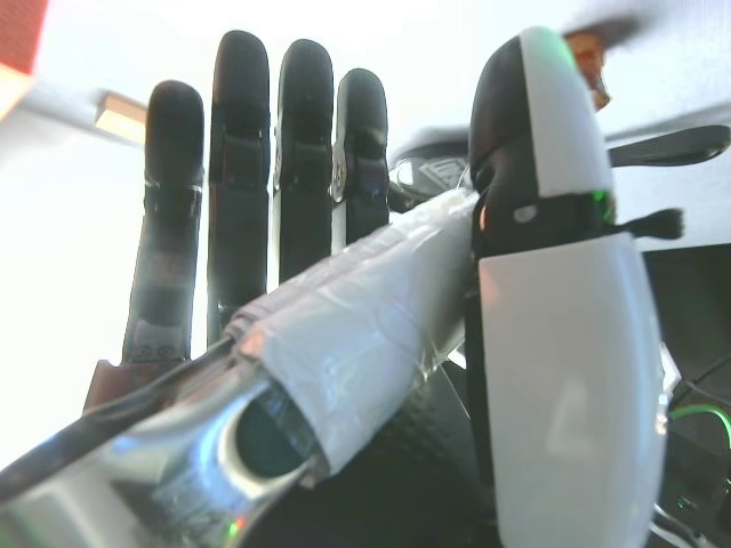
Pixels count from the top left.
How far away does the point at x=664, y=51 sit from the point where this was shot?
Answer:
about 19.6 cm
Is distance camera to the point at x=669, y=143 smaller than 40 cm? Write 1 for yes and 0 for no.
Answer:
1
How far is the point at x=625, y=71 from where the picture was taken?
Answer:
about 21.2 cm
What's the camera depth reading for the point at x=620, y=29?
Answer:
about 18.4 cm
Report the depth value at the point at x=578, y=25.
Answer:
about 18.4 cm
